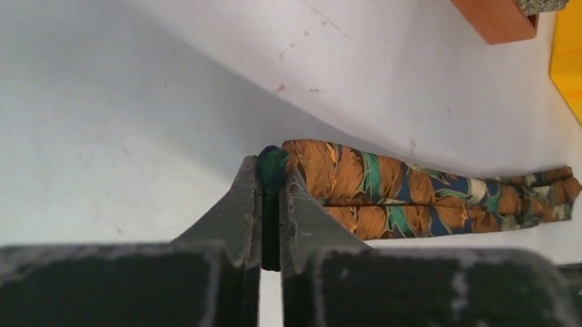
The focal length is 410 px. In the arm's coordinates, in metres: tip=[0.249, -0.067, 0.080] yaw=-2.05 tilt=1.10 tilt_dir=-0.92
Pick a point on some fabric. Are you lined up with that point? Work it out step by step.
Fabric: pixel (394, 200)
Going straight down, the gripper lands at: (179, 163)
Offset right in the picture ~ 0.165 m
Offset up in the picture ~ -0.033 m
Picture right, in the arm's axes = (cos(yaw), sin(yaw)) = (cos(-2.05), sin(-2.05)) = (-0.461, -0.887)
Picture up, in the arm's axes = (-sin(yaw), cos(yaw)) = (0.887, -0.461)
Move = offset right * picture right + offset up * picture up = 0.165 * (-0.461, -0.887) + (-0.033) * (0.887, -0.461) = (-0.105, -0.131) m
Target = tip + move = (0.249, -0.067) + (-0.105, -0.131) = (0.144, -0.198) m
Distance to move = sqrt((-0.105)**2 + (-0.131)**2) = 0.168 m
Lined up (within 0.02 m)? 0.168 >= 0.02, so no
